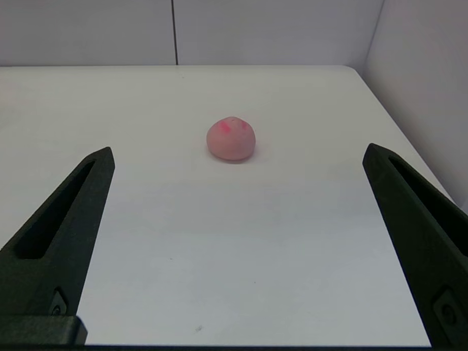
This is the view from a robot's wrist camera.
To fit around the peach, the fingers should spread 6 centimetres.
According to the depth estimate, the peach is 40 centimetres from the camera.
